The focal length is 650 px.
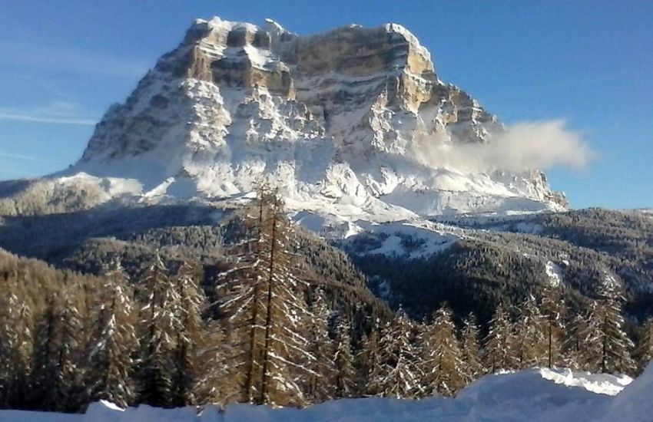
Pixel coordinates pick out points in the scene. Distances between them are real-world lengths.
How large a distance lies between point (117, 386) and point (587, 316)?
27815 mm

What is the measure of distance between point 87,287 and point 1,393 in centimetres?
3827

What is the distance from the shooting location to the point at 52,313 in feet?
123

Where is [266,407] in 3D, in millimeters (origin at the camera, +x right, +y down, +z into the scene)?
(-1183, 3852, 12703)

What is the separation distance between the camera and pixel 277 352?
18719 mm

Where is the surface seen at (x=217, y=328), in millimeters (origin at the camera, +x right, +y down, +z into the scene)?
(-3390, 3677, 20188)

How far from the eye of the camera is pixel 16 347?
124ft

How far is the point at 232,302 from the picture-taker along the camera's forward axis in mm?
18406

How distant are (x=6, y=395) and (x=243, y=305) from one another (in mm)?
24650

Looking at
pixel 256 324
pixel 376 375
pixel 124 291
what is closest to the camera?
pixel 256 324

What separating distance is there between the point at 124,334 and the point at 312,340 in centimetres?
1137

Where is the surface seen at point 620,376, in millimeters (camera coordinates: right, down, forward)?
(8142, 4587, 17938)

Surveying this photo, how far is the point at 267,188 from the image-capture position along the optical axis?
18.9 meters

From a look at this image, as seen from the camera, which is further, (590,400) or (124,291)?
(124,291)

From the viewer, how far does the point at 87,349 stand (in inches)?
1208

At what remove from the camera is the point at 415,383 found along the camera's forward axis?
110 ft

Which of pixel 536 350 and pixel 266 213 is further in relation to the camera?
pixel 536 350

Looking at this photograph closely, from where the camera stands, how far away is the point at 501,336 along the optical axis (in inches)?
1496

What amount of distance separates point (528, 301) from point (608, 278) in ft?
29.3

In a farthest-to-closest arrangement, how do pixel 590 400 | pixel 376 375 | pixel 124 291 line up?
1. pixel 376 375
2. pixel 124 291
3. pixel 590 400

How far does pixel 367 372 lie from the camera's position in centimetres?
4681

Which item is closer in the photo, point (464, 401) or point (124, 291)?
point (464, 401)

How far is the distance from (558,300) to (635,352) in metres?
10.1
